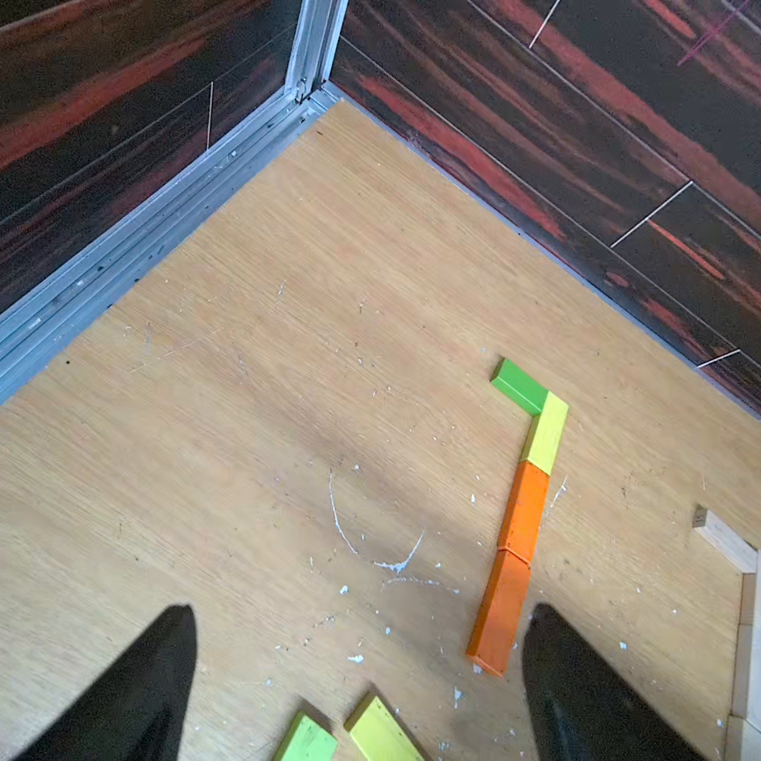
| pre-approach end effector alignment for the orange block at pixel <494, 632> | right by 5in, down by 10in |
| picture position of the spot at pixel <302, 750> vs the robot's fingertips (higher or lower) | lower |
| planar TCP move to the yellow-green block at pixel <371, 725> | right by 1in, down by 10in |
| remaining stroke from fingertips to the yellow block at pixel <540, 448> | 12in |
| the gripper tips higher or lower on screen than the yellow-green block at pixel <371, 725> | higher |
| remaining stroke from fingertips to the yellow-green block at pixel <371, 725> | 4in |
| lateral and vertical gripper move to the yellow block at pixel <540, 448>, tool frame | right by 8in, down by 7in |
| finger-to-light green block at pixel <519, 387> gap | 16in |
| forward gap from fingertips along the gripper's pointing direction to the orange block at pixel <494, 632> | 7in |
